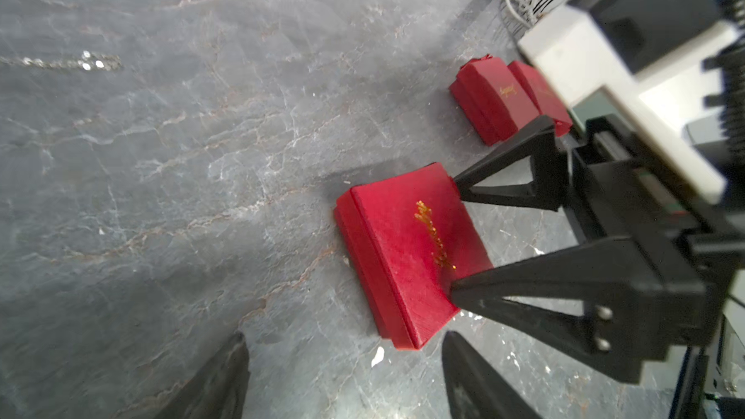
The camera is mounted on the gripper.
The red case at <497, 100> would fall on which page of a book spread, left or right, if the image is printed as-is?
=> Right
Sorting the image centre and the red case at <497, 100> by x ascending, which comes first, the object or the centre?
=> The centre
